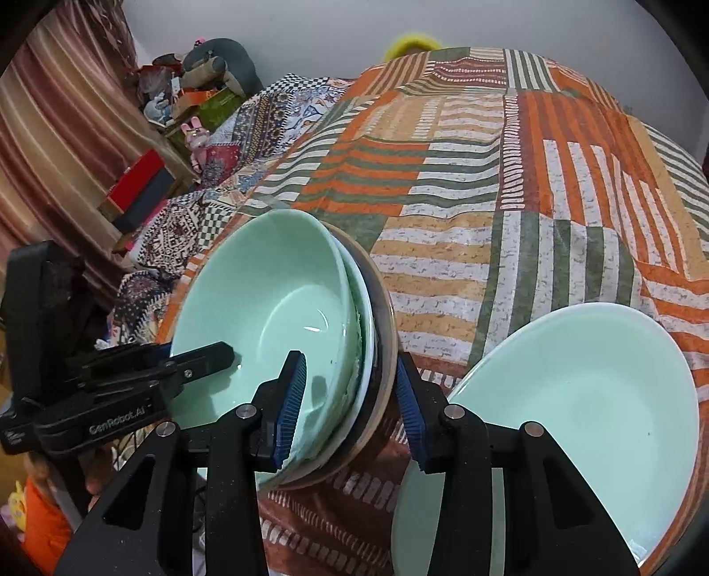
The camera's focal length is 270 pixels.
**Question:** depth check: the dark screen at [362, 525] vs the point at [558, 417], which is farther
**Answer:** I'd need a view that shows the dark screen, and this one doesn't.

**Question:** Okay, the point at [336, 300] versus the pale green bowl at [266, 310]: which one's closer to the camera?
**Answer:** I'd say the point at [336, 300].

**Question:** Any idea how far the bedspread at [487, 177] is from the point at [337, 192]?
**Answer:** It comes to 134 millimetres.

